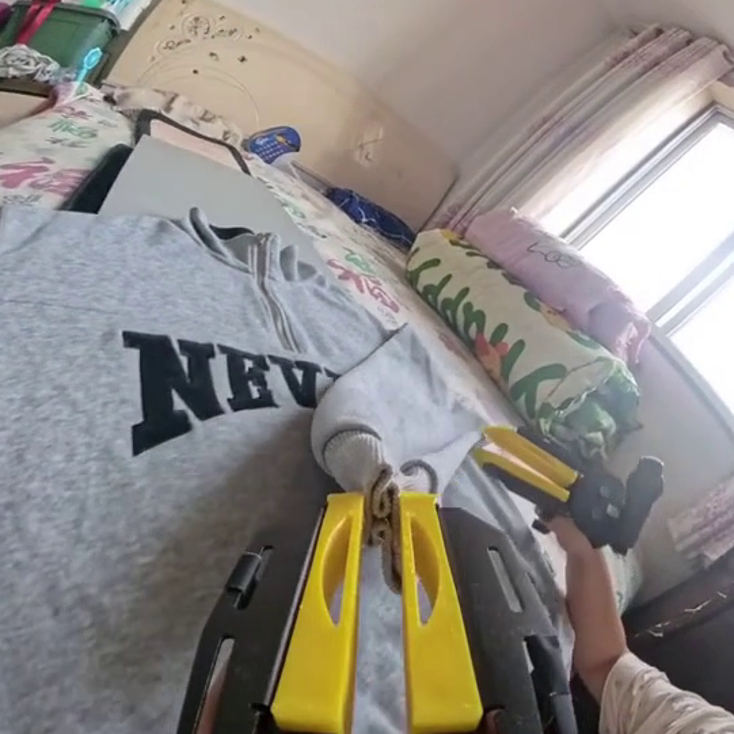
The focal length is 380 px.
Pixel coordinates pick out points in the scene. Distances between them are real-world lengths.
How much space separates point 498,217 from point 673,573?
2.107 meters

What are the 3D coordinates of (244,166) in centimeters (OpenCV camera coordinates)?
(-62.0, -107.6, 186.8)

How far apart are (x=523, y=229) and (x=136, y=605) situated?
2250 millimetres

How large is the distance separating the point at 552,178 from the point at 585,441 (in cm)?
202.7

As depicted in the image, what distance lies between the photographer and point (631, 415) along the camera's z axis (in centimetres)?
160.4

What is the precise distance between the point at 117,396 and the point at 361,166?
3.325 m

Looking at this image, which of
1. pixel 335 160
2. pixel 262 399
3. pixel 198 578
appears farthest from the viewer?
pixel 335 160

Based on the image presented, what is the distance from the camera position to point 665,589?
3.912 ft

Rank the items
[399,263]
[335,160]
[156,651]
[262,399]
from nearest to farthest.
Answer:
[156,651], [262,399], [399,263], [335,160]

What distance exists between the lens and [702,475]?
4.592 feet

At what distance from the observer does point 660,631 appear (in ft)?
2.455

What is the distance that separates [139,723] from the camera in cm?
13.7

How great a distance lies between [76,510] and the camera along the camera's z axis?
22.8 centimetres

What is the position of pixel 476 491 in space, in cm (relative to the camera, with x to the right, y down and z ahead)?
(19.9, 21.8, 64.0)

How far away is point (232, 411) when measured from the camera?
0.412 metres

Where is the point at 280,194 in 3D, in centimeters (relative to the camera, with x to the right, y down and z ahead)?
(-41.5, -85.7, 180.9)

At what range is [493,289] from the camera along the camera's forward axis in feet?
5.632

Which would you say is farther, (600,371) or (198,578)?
(600,371)

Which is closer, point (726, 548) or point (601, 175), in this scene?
point (726, 548)

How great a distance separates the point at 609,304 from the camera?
148.3 cm

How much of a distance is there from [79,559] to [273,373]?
1.128ft

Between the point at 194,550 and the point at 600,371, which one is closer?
the point at 194,550

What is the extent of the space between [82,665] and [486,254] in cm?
220.6
